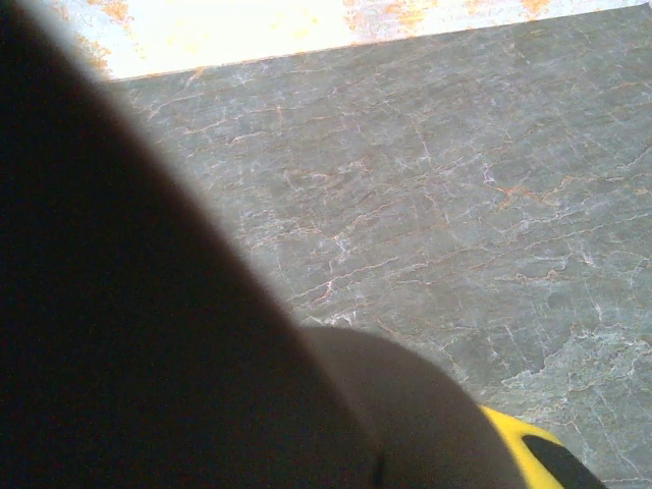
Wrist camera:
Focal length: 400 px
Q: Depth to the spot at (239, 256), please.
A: I'd estimate 34.8 centimetres.
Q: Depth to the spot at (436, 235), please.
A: I'd estimate 32.6 centimetres.
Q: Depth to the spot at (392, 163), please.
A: I'd estimate 37.9 centimetres.
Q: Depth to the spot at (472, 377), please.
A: I'd estimate 26.0 centimetres.
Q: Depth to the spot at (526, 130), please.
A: I'd estimate 37.4 centimetres.
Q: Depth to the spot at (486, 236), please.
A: I'd estimate 31.7 centimetres.
